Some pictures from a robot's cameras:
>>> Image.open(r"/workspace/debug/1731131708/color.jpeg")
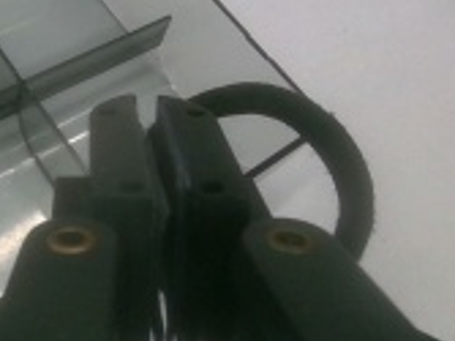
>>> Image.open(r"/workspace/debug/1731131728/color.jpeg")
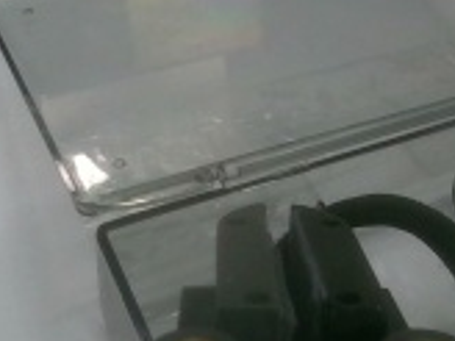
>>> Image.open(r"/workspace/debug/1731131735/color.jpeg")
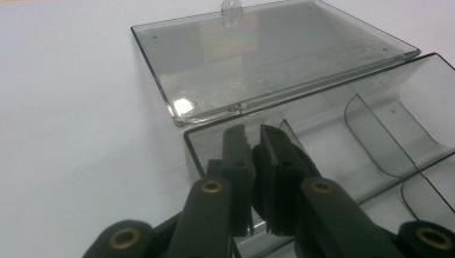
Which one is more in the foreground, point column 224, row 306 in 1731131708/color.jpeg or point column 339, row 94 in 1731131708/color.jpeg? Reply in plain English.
Point column 224, row 306 in 1731131708/color.jpeg is closer to the camera.

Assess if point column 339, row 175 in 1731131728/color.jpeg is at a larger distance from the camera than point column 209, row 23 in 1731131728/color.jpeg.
No.

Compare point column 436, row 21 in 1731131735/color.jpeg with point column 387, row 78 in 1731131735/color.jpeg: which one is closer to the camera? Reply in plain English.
It looks like point column 387, row 78 in 1731131735/color.jpeg is nearer.

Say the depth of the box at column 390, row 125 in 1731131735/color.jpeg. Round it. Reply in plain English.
I'd say 0.19 meters.

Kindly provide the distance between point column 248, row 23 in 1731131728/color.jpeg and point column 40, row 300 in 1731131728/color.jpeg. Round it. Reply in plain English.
I get 0.13 meters.

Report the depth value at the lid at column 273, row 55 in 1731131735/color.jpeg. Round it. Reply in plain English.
The depth is 0.21 meters.

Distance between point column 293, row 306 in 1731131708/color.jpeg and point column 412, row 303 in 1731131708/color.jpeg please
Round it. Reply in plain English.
Straight line: 0.17 meters.

